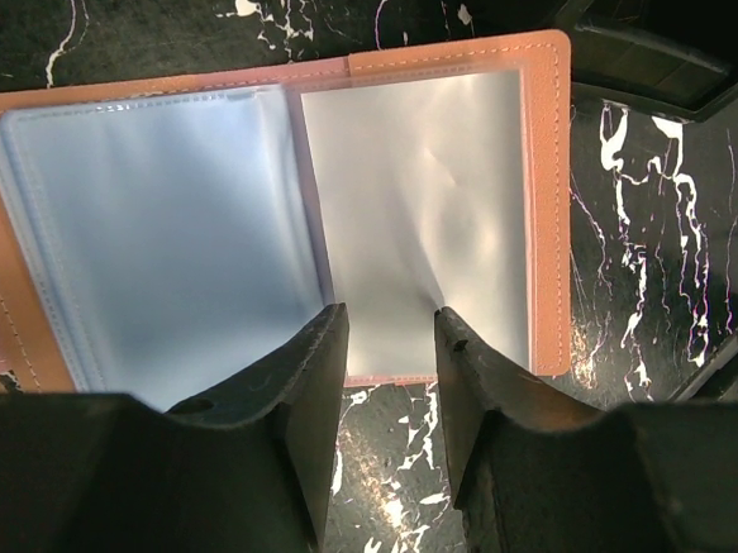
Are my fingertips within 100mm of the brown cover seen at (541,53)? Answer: Yes
